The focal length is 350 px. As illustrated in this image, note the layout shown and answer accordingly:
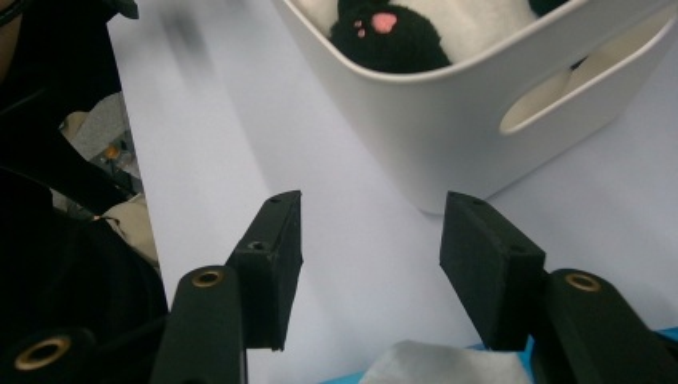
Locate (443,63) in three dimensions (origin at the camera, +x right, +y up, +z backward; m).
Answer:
(0.047, 0.058, -0.156)

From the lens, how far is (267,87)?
1.164 ft

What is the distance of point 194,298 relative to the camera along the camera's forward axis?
62 millimetres

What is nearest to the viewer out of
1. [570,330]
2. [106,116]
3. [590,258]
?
[570,330]

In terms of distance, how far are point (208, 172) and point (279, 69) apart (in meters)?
0.128

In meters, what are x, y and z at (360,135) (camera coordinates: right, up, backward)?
(0.018, 0.048, -0.291)

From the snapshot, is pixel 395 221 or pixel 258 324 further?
pixel 395 221

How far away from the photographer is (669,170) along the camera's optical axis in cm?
20.9

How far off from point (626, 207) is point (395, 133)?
0.538 ft

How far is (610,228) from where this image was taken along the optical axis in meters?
0.206

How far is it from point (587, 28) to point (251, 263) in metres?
0.132

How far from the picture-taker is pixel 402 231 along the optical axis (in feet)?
0.807

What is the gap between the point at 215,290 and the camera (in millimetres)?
64

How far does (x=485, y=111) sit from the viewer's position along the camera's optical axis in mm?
133

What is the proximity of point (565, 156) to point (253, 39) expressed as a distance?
0.337 m

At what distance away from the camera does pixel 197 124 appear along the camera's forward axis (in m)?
0.365

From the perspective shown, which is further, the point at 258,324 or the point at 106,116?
the point at 106,116

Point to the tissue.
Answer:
(443, 364)
